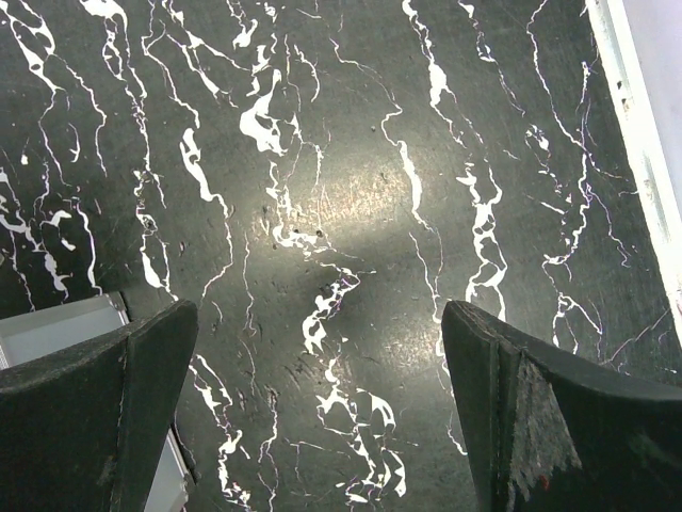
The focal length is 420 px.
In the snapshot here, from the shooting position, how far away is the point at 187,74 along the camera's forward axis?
0.957ft

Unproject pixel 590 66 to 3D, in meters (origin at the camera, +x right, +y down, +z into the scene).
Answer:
(0.170, -0.132, 0.283)

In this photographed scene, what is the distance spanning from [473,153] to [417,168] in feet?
0.132

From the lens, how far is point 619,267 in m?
0.291

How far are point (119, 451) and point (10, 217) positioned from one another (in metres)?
0.291

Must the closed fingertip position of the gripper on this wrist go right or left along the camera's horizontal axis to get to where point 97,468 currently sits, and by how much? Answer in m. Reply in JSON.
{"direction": "left", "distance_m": 0.043}

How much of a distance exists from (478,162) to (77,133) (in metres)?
0.285

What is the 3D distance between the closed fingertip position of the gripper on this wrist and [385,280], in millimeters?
153

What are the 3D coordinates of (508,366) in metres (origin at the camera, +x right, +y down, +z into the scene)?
(0.038, 0.024, 0.094)

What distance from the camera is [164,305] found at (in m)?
0.303

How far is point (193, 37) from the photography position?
0.952ft

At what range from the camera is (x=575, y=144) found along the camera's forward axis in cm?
28.6

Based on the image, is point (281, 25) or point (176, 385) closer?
point (176, 385)

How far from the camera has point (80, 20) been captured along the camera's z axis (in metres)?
0.292

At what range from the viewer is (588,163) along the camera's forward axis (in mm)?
287

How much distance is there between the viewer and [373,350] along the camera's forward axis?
30.1cm

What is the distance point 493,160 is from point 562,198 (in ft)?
0.179

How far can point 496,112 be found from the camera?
0.941 feet

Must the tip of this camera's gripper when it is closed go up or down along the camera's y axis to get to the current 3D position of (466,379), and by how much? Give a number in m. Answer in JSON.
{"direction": "down", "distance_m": 0.018}

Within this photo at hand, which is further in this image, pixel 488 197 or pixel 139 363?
pixel 488 197

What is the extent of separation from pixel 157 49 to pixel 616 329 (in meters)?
0.379

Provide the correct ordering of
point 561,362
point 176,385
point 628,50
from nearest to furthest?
point 561,362
point 176,385
point 628,50

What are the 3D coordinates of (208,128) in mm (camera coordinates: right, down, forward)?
(-94, -92, 294)

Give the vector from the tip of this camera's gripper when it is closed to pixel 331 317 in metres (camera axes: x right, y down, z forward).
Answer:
(0.001, 0.024, 0.151)

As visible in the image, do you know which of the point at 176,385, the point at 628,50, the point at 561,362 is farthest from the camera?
the point at 628,50

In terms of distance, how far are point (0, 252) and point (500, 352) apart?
355 mm
